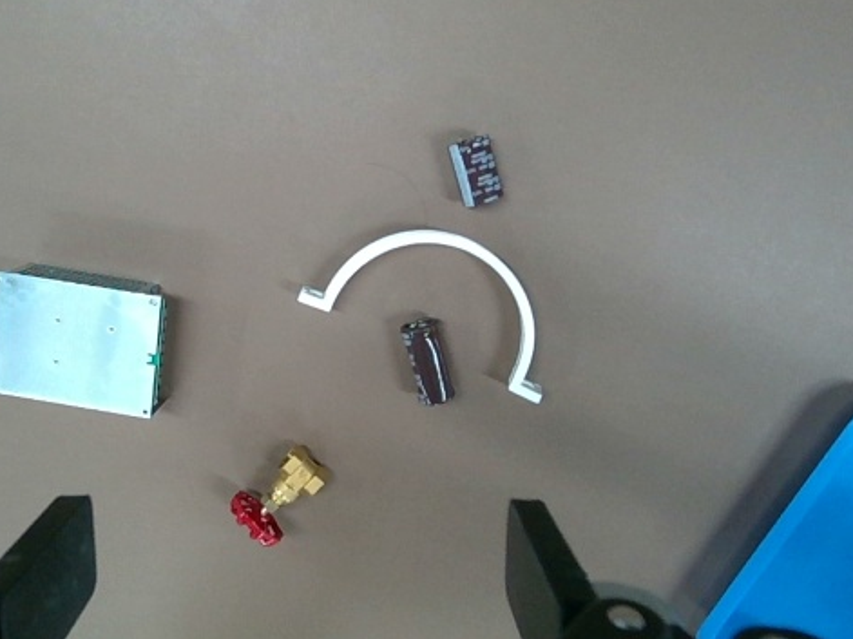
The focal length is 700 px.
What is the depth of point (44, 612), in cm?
12.7
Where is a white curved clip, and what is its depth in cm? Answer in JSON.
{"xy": [522, 386], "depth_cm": 52.6}
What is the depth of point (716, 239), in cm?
51.8
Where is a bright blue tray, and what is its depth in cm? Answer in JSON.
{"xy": [832, 572], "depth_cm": 56.0}
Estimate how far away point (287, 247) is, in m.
0.543
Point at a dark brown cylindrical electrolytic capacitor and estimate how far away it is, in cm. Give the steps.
Position in the image: (421, 335)
Endpoints: (417, 321), (437, 402)
Size in the image = √((437 - 417)² + (402 - 321)²) = 83 px
Physical size ≈ 6.4 cm
Distance = focal length × physical size / size in the image = 700 × 6.4 / 83 = 54.0 cm
